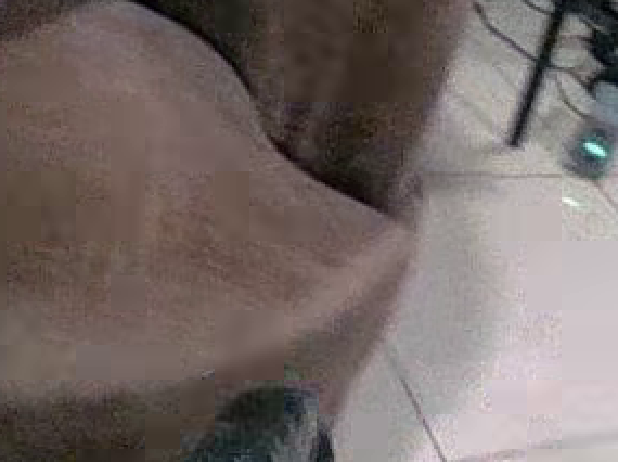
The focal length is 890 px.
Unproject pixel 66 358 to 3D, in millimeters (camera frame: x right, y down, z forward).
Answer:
(-142, 77, 542)

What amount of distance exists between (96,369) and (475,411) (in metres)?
0.63

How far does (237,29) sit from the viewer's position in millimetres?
816

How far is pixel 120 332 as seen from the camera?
1.827 feet

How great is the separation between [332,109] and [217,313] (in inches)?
7.50

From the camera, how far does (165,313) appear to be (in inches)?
22.54

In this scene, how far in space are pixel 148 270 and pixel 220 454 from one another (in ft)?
1.68

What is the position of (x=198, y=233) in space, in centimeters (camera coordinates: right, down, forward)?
(-7.3, 0.3, 61.8)

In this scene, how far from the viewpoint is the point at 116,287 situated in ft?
1.86

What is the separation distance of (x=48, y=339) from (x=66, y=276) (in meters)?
0.04

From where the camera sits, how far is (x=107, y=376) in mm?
552

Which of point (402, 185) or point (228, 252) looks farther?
point (402, 185)

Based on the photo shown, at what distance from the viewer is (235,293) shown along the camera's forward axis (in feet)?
1.97

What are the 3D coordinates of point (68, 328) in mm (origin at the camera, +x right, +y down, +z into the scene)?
(-141, 59, 546)

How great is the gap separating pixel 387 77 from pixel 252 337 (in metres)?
0.21

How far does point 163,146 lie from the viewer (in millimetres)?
679

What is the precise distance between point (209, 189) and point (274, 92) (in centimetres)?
11.9

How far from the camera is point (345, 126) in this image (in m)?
0.69

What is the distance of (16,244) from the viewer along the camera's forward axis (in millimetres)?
565
